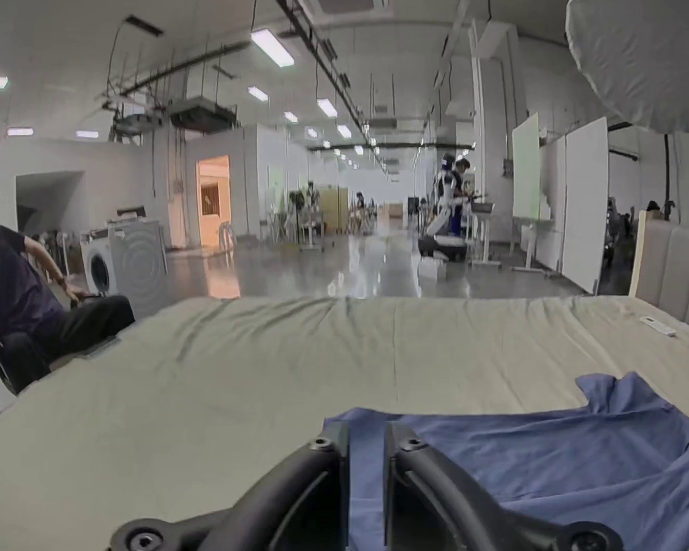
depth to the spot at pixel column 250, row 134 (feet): 21.6
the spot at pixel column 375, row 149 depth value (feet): 23.3
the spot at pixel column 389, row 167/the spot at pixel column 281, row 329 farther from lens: spot at pixel column 389, row 167
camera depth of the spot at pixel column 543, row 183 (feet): 11.2
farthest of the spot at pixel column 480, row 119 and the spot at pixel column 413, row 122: spot at pixel column 413, row 122
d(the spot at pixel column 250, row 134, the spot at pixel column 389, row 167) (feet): 11.7
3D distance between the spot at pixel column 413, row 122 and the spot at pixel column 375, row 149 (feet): 4.5
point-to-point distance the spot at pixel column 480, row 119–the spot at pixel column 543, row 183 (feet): 8.7
